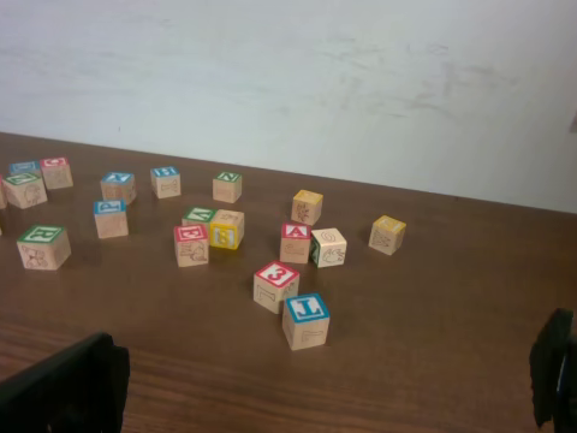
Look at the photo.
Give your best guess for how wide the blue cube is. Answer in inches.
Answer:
1.5 inches
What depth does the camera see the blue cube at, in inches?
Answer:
12.0 inches
